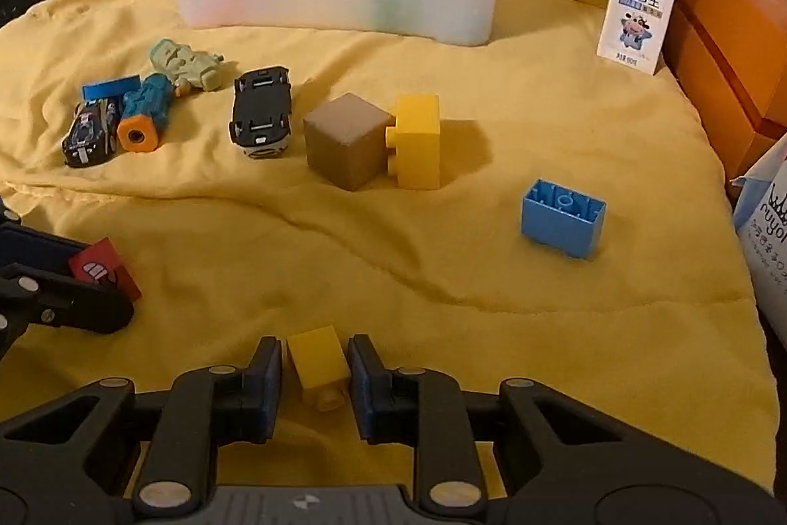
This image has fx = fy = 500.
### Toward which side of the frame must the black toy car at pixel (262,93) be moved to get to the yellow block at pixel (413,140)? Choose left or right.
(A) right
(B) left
A

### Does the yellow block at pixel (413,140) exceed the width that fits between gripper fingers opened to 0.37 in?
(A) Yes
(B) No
A

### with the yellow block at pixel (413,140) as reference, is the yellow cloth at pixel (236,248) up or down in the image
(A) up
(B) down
B

